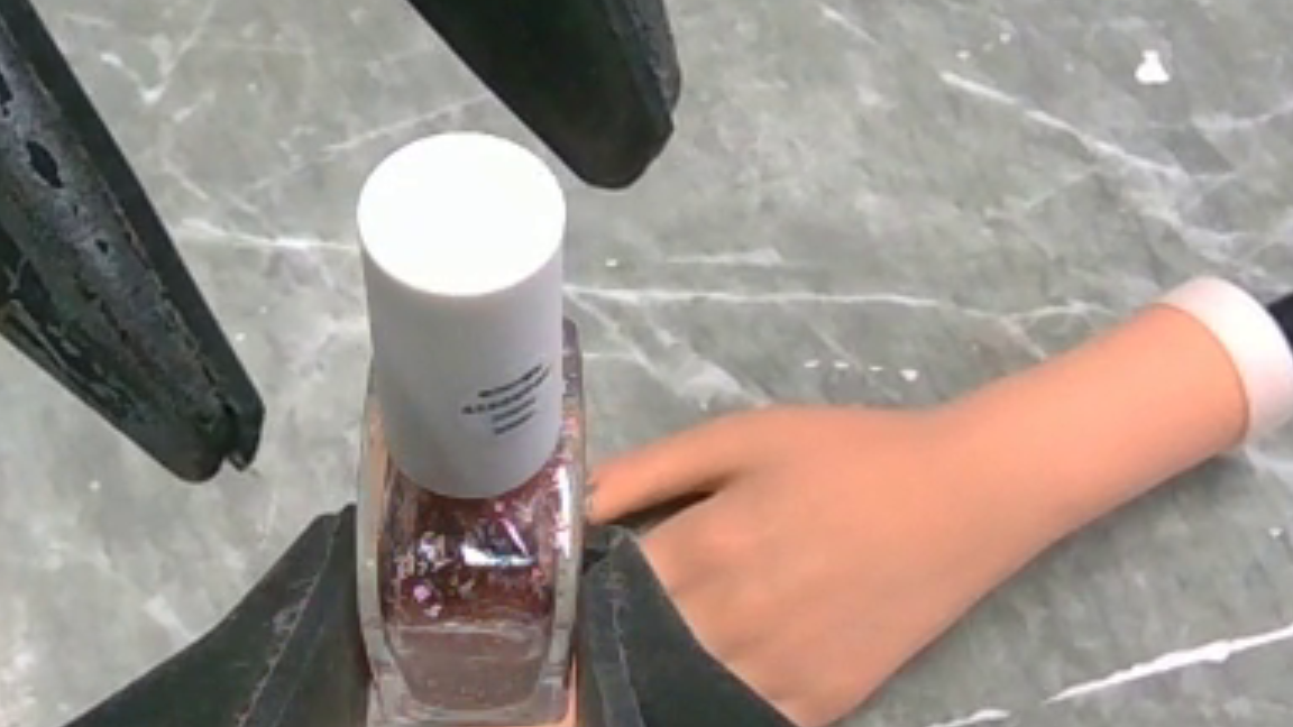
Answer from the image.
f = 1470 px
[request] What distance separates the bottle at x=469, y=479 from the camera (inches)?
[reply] 4.8 in
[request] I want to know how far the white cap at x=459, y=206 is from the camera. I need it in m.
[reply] 0.108 m
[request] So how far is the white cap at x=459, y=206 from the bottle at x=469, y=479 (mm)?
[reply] 25 mm
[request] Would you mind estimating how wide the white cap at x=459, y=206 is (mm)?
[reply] 14 mm
